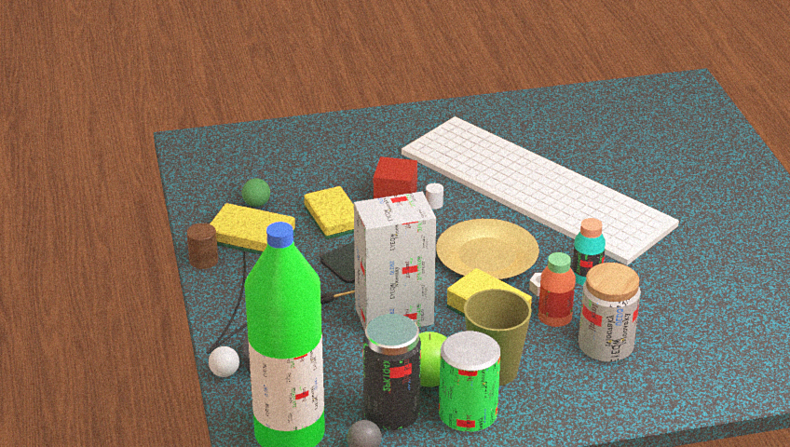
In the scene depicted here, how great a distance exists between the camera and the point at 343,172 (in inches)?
95.96

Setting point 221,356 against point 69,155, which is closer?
point 221,356

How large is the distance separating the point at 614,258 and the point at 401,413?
474 mm

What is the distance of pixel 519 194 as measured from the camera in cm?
236.1

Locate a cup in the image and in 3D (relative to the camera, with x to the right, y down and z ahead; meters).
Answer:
(500, 325), at (0.139, 0.134, 2.054)

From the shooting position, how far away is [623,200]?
7.701ft

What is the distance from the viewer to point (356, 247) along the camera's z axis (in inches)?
82.21

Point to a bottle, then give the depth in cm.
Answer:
(285, 345), 182.6 cm

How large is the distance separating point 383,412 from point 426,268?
226 millimetres

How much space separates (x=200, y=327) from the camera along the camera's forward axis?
6.984 feet

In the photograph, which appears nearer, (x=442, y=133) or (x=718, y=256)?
(x=718, y=256)

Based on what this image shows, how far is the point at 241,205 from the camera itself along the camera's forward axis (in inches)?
93.10

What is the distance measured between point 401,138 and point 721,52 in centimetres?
214.7

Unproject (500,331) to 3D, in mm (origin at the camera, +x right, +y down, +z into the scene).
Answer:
(133, 135, 1962)

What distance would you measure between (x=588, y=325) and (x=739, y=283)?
289mm

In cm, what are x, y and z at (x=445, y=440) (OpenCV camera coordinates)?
(6.3, 27.0, 195.0)

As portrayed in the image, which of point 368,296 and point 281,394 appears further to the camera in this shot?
point 368,296

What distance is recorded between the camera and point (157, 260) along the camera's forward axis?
142.91 inches

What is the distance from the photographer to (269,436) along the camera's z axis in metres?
1.918
